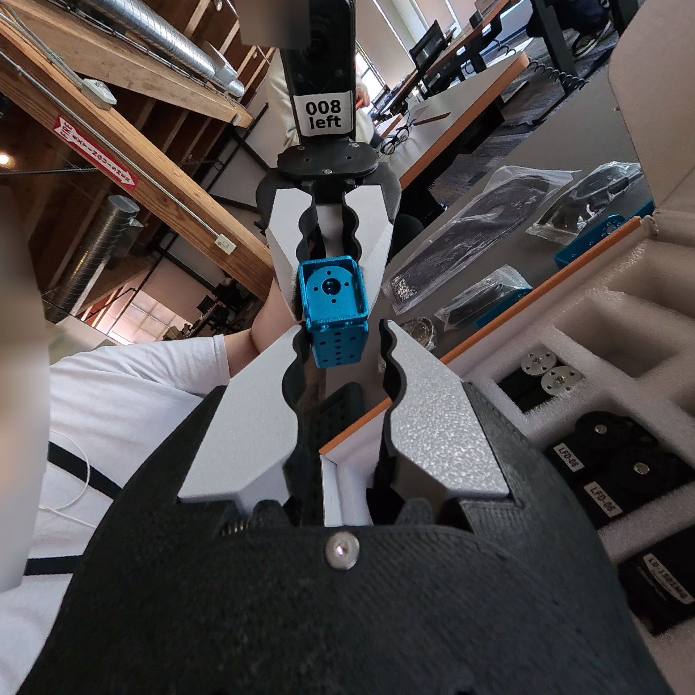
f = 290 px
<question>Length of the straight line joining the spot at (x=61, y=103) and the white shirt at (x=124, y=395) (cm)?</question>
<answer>227.1 cm.</answer>
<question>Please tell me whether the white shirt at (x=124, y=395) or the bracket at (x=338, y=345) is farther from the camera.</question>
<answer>The white shirt.</answer>
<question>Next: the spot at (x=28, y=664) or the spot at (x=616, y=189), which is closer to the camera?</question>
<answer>The spot at (x=28, y=664).</answer>
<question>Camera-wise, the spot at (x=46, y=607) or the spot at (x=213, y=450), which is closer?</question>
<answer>The spot at (x=213, y=450).</answer>
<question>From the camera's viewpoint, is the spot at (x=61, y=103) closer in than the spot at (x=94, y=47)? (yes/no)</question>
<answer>Yes.</answer>
